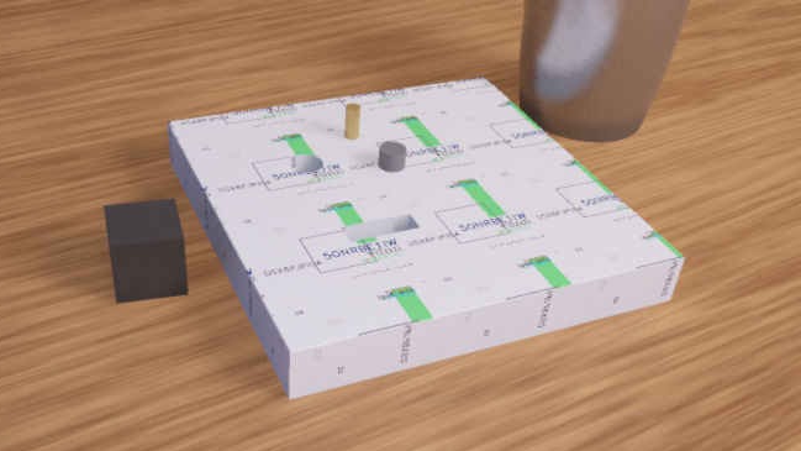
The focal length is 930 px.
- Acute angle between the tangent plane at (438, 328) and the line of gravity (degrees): 0°
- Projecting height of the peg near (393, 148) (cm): 1.0 centimeters
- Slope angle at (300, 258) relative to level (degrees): 0°
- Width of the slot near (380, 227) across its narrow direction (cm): 1.2 centimeters
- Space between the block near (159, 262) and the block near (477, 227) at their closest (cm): 1.7 centimeters
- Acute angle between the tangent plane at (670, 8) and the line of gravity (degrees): 0°
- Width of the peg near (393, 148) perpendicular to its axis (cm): 1.4 centimeters
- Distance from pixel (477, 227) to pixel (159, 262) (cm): 15.0 centimeters
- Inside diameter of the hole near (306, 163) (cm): 1.8 centimeters
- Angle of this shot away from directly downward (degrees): 56°
